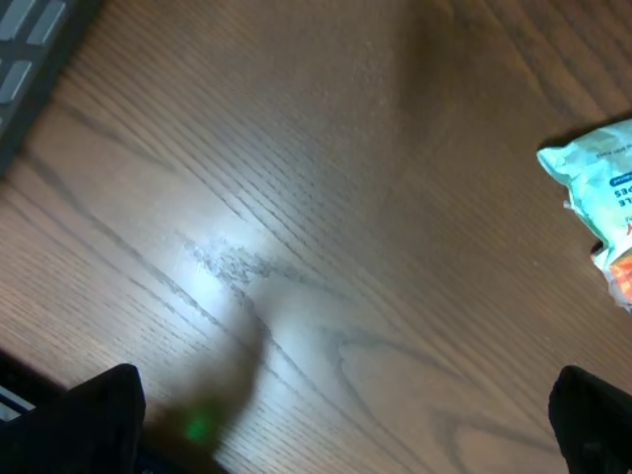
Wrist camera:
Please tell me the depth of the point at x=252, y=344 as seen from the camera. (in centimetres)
Approximately 32.2 centimetres.

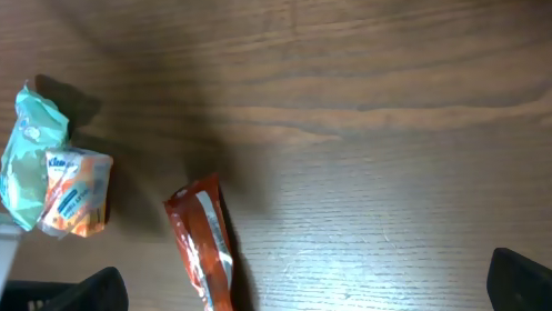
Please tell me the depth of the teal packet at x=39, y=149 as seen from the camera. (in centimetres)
Approximately 32.4 centimetres.

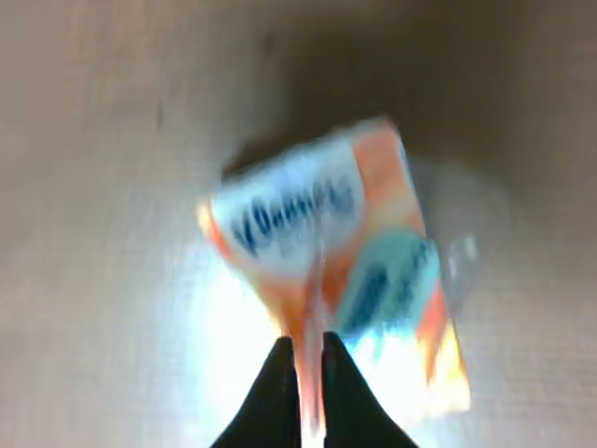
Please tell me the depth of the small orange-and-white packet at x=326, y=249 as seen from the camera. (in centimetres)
Approximately 10.0 centimetres.

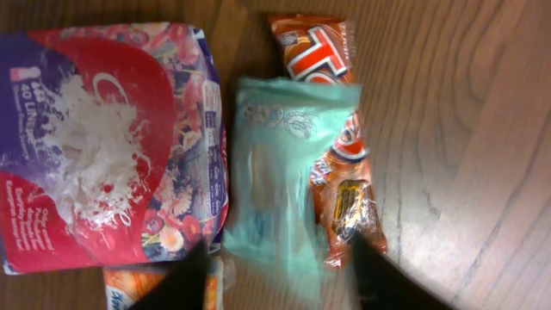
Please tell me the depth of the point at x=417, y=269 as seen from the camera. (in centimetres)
Approximately 21.4 centimetres.

